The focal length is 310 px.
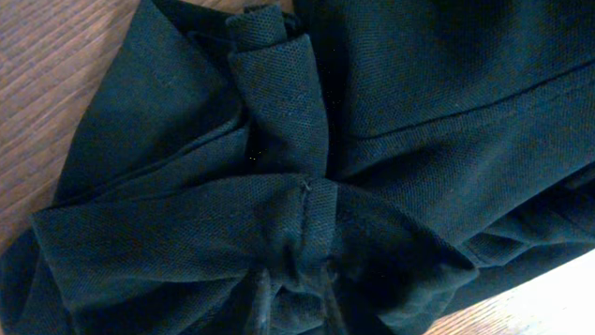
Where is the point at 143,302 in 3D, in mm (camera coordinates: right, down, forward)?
(-59, 52, 116)

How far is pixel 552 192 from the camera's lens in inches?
5.08

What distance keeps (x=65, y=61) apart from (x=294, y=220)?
0.424 ft

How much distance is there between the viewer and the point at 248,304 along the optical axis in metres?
0.07

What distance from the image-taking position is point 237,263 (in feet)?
0.33

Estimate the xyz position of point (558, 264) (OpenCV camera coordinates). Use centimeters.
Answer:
(13.0, 4.8, 15.0)

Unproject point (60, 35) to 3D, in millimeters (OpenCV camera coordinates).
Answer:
(-105, -59, 134)

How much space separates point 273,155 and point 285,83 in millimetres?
25

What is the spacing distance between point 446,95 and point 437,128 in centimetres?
1.1

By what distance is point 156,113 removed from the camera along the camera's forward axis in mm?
125

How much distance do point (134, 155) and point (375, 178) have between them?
0.10 meters

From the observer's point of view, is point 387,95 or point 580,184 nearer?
point 387,95

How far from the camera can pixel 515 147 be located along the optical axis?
105 mm

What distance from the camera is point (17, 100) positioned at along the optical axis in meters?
0.14

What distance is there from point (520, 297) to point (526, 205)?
0.235 feet

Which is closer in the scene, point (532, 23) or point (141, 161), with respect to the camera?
point (532, 23)

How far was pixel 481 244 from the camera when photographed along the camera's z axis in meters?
0.13

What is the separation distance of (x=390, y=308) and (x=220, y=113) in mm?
94

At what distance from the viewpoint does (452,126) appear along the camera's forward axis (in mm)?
101

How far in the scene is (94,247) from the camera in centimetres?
10.8

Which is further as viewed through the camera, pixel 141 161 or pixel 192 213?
pixel 141 161
